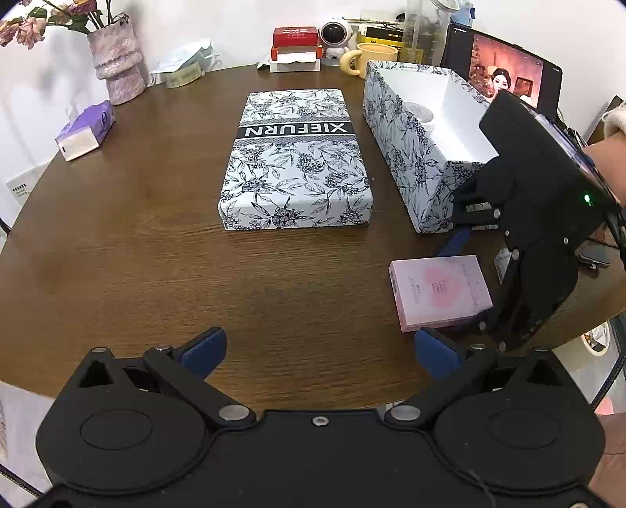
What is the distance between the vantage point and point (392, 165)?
34.8cm

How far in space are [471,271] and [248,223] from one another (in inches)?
9.01

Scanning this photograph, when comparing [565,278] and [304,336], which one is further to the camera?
[304,336]

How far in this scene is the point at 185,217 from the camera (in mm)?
314

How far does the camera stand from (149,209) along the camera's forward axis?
1.055ft

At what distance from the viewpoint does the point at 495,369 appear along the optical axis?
78 mm

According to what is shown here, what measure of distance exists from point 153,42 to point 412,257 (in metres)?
0.799

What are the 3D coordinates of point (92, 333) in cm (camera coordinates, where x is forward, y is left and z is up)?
(23.1, 23.7, -7.6)

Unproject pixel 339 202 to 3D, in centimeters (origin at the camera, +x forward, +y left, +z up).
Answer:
(28.0, -2.0, 5.7)

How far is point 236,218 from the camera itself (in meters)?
0.287

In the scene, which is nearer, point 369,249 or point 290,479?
point 290,479

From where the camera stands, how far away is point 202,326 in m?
0.243

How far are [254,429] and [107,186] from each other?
45.5 centimetres

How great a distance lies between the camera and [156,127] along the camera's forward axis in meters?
0.439

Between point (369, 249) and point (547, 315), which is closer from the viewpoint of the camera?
point (547, 315)

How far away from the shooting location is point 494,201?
0.604ft

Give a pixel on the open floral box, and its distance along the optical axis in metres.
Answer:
[442,129], 0.418 metres

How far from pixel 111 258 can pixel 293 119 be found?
29.4 cm
